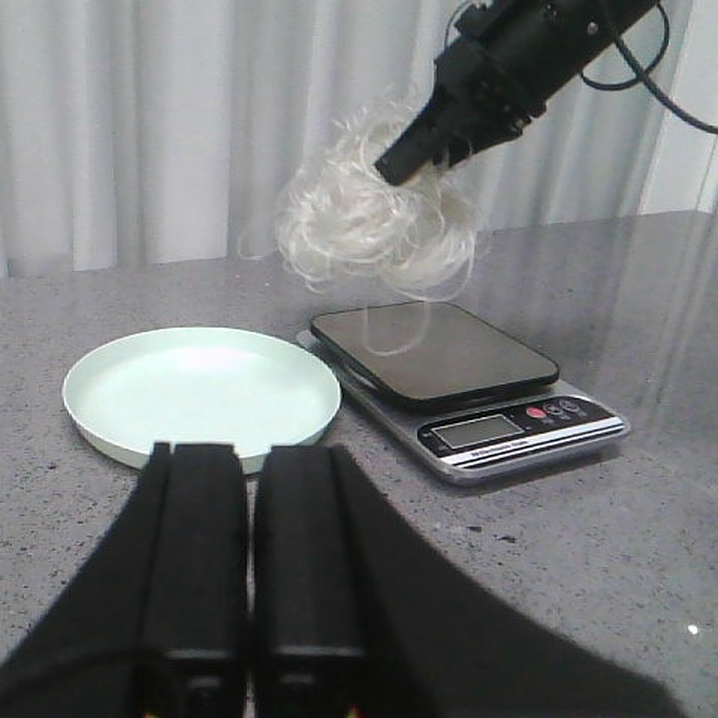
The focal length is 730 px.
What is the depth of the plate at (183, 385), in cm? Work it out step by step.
Physical span: about 18.1 cm
Edges: (63, 391), (339, 406)
Apparent span = sqrt((339 - 63)^2 + (406 - 391)^2) = 276 px
Distance from the camera = focal length * physical span / apparent span = 730 * 18.1 / 276 = 47.9 cm
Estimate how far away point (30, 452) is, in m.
0.45
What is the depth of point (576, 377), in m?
0.57
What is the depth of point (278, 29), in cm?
77.3
